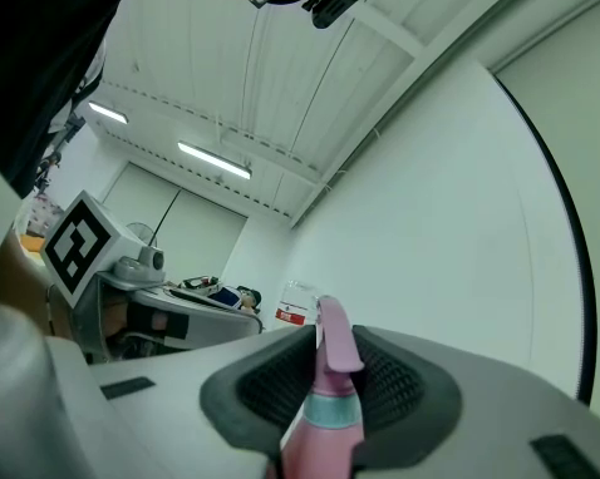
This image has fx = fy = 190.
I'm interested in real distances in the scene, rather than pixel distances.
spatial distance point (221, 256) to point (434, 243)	13.5 ft.
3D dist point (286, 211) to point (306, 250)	6.7 ft.
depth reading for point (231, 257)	12.9 ft.
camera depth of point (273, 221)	14.2 ft.
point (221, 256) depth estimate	13.1 ft.
